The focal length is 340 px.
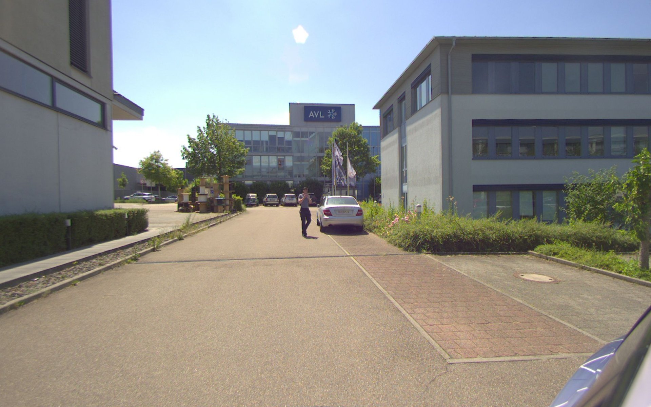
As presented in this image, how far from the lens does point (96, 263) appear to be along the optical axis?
7.17 meters

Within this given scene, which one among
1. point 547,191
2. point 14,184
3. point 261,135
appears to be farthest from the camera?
point 261,135

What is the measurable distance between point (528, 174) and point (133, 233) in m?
18.0

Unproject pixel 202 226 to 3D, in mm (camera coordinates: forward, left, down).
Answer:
(15425, 5437, 1181)

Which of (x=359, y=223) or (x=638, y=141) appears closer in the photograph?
(x=359, y=223)

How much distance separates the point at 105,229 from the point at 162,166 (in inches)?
1513

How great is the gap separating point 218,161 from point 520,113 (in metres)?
32.7

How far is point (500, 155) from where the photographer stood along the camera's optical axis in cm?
1708

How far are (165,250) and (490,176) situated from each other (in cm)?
1512

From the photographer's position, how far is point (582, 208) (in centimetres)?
1173

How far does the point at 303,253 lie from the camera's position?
8596mm

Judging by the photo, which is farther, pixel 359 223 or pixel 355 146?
pixel 355 146

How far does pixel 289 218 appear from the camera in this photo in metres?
20.6

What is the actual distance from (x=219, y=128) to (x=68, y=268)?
36203 millimetres

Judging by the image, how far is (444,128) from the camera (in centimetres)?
1681

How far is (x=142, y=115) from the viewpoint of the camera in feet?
51.4

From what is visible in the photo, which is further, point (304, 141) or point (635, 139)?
point (304, 141)

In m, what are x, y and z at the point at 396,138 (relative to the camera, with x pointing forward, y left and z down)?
(25.27, -5.64, -4.38)

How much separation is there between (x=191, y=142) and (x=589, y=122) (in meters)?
36.2

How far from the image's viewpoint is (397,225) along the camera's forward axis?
35.5 feet

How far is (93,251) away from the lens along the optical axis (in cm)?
772

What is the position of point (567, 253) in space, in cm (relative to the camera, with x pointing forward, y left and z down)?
(780, -572, 120)

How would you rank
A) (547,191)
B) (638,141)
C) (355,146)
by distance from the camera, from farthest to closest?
1. (355,146)
2. (638,141)
3. (547,191)
